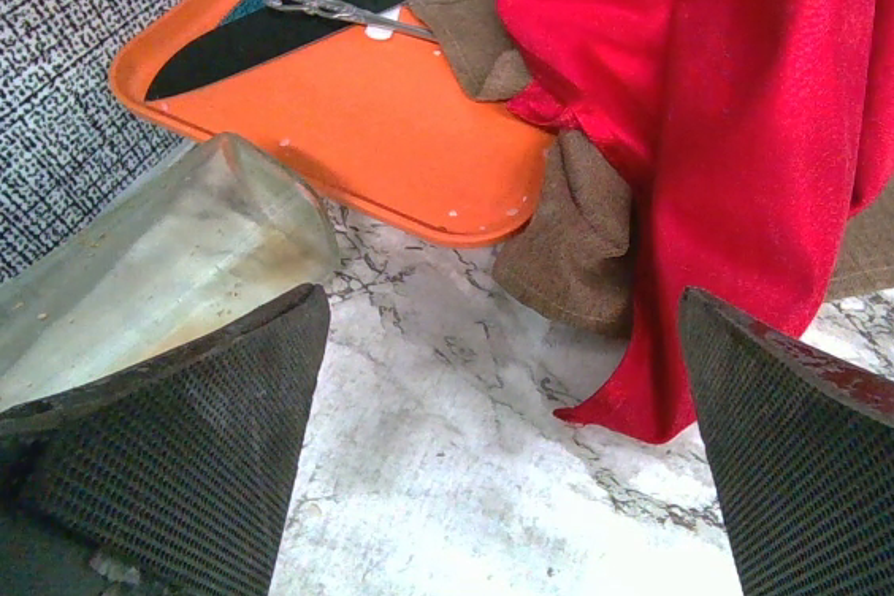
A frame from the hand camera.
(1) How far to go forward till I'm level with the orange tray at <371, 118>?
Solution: Roughly 0.141 metres.
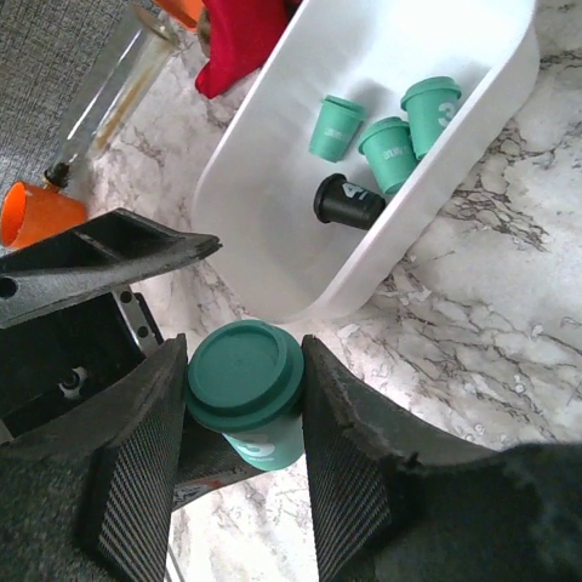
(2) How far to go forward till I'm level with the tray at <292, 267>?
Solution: Roughly 0.179 metres.
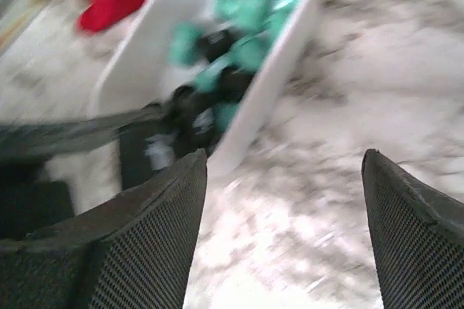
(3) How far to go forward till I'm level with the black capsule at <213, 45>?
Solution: Roughly 0.224 metres.
